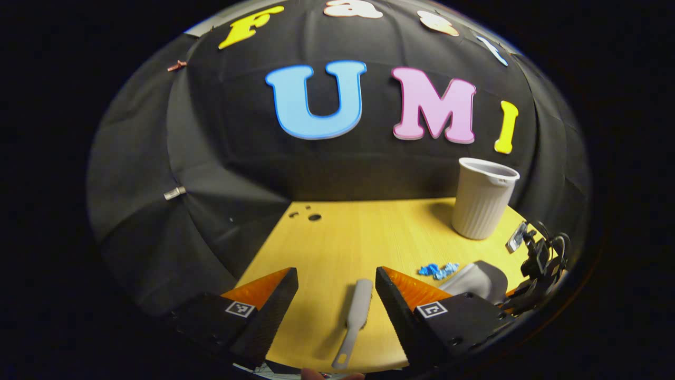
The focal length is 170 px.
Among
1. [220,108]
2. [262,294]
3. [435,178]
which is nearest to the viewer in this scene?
[262,294]

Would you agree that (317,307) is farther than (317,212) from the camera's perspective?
No

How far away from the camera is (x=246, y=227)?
2.084ft

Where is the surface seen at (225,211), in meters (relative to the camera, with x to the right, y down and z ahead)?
(-0.456, 0.082, 0.582)

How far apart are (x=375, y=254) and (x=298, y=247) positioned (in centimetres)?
21.8

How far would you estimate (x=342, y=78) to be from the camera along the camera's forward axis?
0.41m

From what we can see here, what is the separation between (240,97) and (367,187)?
23.58 inches

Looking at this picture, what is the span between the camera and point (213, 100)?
1.318 ft

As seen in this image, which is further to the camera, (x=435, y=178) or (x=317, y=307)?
(x=435, y=178)

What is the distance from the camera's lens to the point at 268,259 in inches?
16.08

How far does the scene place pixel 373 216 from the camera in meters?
0.59

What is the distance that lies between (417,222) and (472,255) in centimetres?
23.9

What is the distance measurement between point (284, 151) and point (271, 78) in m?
0.29

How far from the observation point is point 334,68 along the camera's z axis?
0.39 m

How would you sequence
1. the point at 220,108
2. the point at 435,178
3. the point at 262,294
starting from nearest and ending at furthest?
the point at 262,294 → the point at 220,108 → the point at 435,178

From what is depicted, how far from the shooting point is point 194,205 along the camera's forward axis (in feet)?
1.72

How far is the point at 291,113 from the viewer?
0.46 metres

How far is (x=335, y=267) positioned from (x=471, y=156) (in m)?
0.70

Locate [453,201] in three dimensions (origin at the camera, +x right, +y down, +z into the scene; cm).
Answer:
(52.3, 3.8, 63.1)

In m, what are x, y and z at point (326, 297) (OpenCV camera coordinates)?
(-0.022, 0.252, 0.298)

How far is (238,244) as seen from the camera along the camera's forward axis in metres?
0.64

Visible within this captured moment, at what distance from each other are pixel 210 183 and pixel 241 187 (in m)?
0.14
